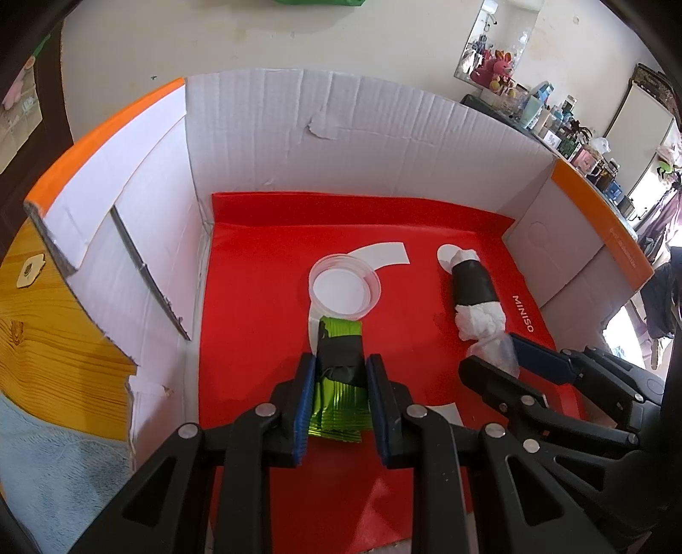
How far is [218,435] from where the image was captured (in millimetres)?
67

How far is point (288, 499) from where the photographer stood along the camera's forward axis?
8.7cm

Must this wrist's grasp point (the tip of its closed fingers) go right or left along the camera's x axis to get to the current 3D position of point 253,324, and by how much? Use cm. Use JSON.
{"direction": "left", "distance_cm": 4.5}

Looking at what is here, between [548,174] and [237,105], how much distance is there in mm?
233

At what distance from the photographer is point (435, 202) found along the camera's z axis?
176 mm

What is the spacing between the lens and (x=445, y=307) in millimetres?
158

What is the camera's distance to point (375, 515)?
8.6cm

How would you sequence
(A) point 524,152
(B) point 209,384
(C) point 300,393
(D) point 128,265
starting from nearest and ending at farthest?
1. (D) point 128,265
2. (C) point 300,393
3. (B) point 209,384
4. (A) point 524,152

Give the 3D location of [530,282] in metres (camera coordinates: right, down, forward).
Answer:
(0.165, -0.011, 0.186)

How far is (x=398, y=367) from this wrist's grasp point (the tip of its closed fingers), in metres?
0.03

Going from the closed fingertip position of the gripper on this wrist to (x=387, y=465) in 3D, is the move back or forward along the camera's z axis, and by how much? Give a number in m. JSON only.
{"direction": "back", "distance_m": 0.066}

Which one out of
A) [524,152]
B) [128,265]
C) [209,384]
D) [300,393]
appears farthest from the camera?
[524,152]

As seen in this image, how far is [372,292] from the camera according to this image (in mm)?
151

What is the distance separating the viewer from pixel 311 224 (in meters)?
0.17

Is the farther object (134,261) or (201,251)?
(201,251)

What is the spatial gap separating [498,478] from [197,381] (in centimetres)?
12.6

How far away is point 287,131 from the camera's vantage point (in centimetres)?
11.9

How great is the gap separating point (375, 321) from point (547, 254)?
0.535ft

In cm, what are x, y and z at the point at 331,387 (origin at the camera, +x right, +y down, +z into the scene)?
(-0.4, 4.1, 11.0)

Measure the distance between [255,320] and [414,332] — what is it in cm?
8.8

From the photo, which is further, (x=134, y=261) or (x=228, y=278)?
(x=228, y=278)

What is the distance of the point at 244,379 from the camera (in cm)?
11.3

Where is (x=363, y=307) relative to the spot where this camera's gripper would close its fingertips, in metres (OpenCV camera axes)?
(0.012, -0.028, 0.015)

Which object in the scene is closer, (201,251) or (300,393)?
(300,393)

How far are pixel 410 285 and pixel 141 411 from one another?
0.16 m

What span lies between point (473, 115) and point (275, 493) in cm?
23.1

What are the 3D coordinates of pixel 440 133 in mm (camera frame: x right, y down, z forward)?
(61, -99, 131)
